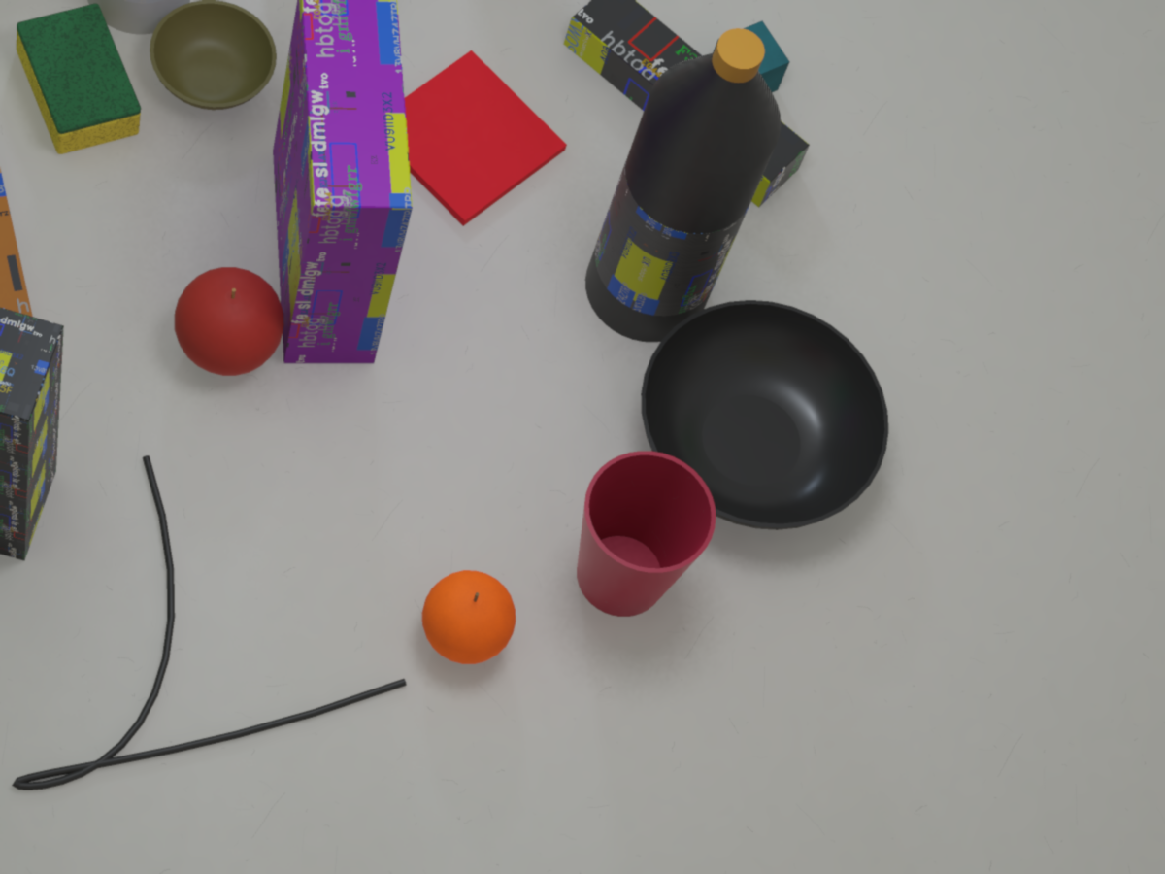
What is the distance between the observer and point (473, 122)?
2.233 meters

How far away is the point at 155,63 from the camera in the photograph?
2184 millimetres

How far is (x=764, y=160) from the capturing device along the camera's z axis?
1.997 meters

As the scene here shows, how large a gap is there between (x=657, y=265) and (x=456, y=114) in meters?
0.231

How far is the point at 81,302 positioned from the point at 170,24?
223mm

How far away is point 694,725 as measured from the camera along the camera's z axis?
81.33 inches

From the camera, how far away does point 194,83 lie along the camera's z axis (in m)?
2.212

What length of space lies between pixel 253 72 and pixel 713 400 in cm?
40.5

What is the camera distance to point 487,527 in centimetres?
210.3

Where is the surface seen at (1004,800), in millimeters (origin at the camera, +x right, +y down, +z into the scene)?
(283, 244, 2081)

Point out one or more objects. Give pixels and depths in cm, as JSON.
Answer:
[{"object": "box", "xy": [341, 179], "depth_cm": 195.2}, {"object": "tile", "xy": [474, 138], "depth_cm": 222.7}]

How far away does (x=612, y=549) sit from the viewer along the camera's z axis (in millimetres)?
2108

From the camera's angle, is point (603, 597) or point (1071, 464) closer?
point (603, 597)

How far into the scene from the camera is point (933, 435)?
7.201 feet

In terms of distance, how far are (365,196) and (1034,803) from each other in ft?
1.992

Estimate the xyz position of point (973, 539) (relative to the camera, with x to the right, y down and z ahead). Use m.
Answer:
(0.272, 0.071, 2.164)

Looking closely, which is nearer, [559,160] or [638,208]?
[638,208]
